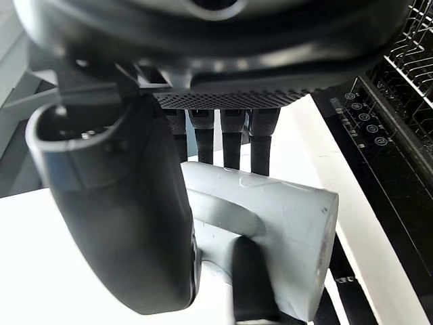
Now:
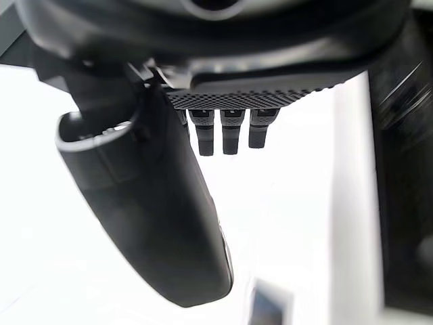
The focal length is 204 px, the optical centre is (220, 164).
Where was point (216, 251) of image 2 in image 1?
on the gripper
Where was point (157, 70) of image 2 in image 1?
on the gripper
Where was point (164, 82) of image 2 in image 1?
on the gripper
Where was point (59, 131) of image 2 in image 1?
on the gripper
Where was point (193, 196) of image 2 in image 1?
on the gripper
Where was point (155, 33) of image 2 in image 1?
on the gripper
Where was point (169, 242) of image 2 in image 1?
on the gripper
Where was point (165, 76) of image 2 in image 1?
on the gripper
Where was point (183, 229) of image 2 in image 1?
on the gripper
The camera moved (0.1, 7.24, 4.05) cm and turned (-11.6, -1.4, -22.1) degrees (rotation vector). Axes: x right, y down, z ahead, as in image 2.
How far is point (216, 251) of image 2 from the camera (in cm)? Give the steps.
Same point in image 1: it moves with the camera, so can't triangulate
Estimated depth ≈ 7.3 cm
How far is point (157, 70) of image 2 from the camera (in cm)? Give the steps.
Same point in image 1: it moves with the camera, so can't triangulate
Estimated depth ≈ 5.2 cm
